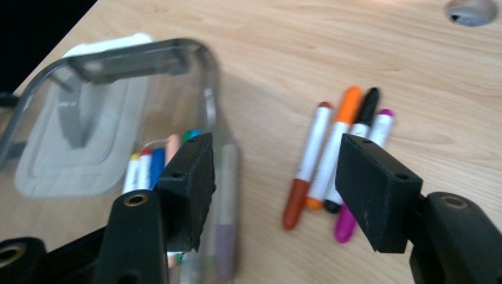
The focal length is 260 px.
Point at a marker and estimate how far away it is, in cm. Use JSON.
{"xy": [295, 204], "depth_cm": 23.5}
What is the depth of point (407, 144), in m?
0.247
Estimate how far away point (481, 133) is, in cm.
23.7
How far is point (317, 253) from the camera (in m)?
0.228
